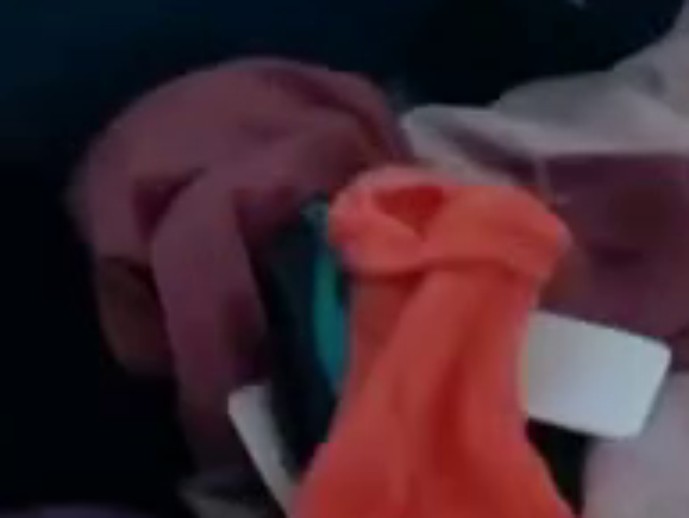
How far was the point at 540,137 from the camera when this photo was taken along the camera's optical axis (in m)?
0.347

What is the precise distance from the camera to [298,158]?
0.948 ft

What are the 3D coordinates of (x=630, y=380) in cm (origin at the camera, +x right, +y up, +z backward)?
(6.9, -2.9, -27.1)

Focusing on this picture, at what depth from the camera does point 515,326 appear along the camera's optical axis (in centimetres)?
26.9

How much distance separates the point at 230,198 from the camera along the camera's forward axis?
0.913 ft

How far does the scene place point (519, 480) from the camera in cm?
24.9

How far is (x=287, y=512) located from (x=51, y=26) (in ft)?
0.435

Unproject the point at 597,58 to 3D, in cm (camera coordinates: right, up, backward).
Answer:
(9.4, 7.3, -43.0)

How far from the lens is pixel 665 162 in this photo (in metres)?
0.319

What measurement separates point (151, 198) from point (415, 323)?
7.1 cm

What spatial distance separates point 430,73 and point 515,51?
3.4cm

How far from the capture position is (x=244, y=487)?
280 mm

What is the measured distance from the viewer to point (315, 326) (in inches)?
10.91

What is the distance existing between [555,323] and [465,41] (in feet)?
0.633

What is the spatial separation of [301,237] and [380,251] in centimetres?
2.1

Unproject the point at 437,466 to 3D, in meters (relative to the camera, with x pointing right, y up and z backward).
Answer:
(0.021, -0.046, -0.252)

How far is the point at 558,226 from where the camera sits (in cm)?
28.1
